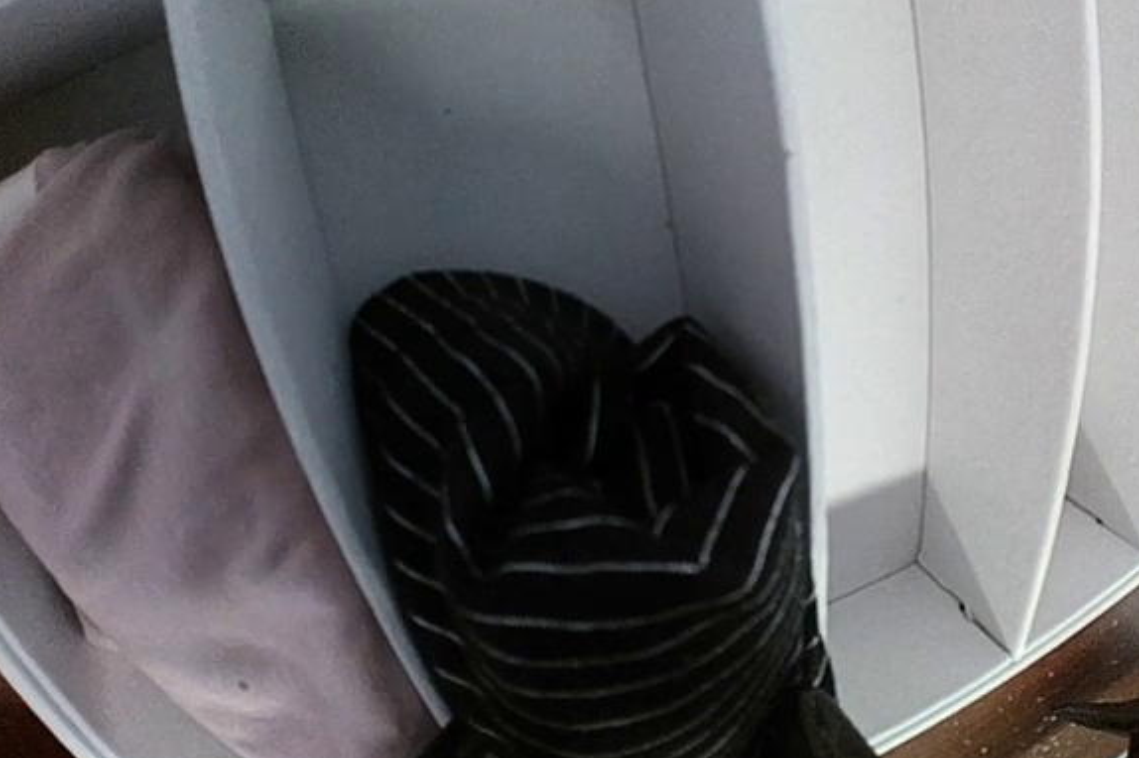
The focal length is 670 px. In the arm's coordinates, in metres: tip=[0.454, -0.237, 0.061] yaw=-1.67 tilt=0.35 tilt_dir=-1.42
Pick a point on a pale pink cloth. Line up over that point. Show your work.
Pale pink cloth: pixel (145, 473)
Spot straight below the gripper: (649, 720)
Error right in the image ≈ -0.062 m
Error up in the image ≈ 0.049 m
Image right, in the arm's axes = (cos(yaw), sin(yaw)) = (cos(-1.67), sin(-1.67)) = (-0.099, -0.995)
Image up, in the arm's axes = (-sin(yaw), cos(yaw)) = (0.995, -0.099)
Move = error right × image right + error up × image up = -0.062 × (-0.099, -0.995) + 0.049 × (0.995, -0.099) = (0.055, 0.057) m
Goal = tip + move = (0.454, -0.237) + (0.055, 0.057) = (0.509, -0.180) m
Length of the move = √(0.055² + 0.057²) = 0.079 m
Lined up before moving (within 0.02 m)? 0.079 ≥ 0.02, so no
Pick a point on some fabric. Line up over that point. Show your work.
Fabric: pixel (574, 637)
Spot straight below the gripper: (649, 720)
Error right in the image ≈ -0.014 m
Error up in the image ≈ 0.035 m
Image right, in the arm's axes = (cos(yaw), sin(yaw)) = (cos(-1.67), sin(-1.67)) = (-0.099, -0.995)
Image up, in the arm's axes = (-sin(yaw), cos(yaw)) = (0.995, -0.099)
Move = error right × image right + error up × image up = -0.014 × (-0.099, -0.995) + 0.035 × (0.995, -0.099) = (0.036, 0.010) m
Goal = tip + move = (0.454, -0.237) + (0.036, 0.010) = (0.490, -0.227) m
Length of the move = √(0.036² + 0.010²) = 0.037 m
Lined up before moving (within 0.02 m)? 0.037 ≥ 0.02, so no
